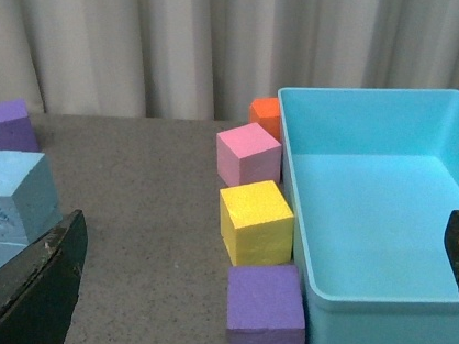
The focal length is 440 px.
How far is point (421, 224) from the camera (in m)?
0.487
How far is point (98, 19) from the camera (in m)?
0.626
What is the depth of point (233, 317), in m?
0.325
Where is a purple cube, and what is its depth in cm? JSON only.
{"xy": [265, 318], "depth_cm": 32.3}
